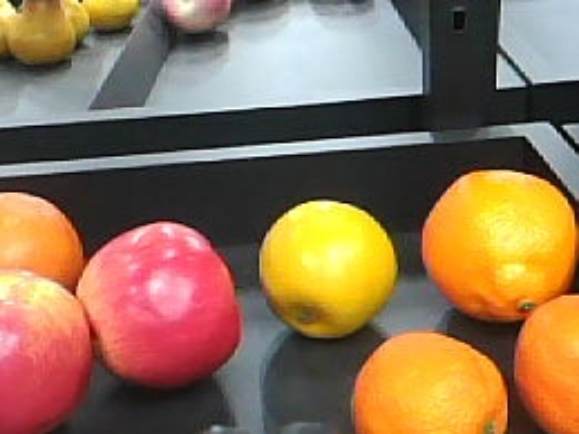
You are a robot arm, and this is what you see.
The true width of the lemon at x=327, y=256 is 8.4 cm.
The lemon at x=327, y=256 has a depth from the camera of 65.6 cm.
